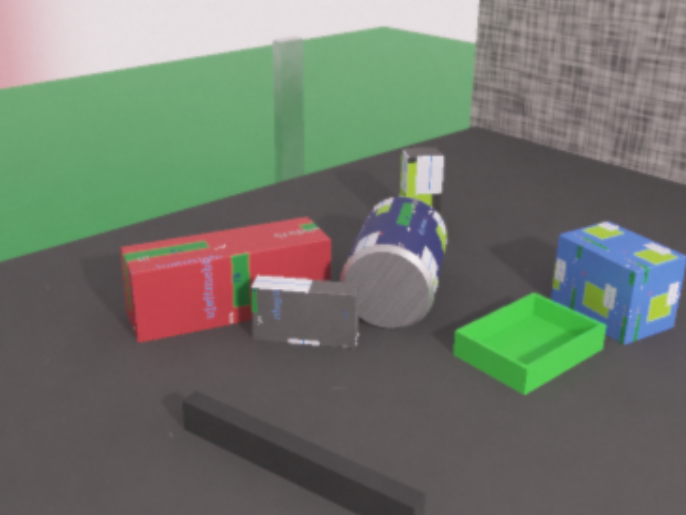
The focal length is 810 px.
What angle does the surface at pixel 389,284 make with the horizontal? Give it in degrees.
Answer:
90
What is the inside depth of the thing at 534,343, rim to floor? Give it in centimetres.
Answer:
1.7
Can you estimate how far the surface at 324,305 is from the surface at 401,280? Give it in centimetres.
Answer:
6.3
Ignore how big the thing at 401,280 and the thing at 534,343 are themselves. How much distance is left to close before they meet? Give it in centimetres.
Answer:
3.1
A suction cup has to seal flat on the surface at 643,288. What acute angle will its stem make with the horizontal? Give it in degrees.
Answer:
1
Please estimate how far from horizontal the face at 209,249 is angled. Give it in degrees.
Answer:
1
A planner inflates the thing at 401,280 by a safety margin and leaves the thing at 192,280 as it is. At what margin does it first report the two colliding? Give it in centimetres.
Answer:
1.4
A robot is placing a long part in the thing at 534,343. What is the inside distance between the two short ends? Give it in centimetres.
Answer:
8.7
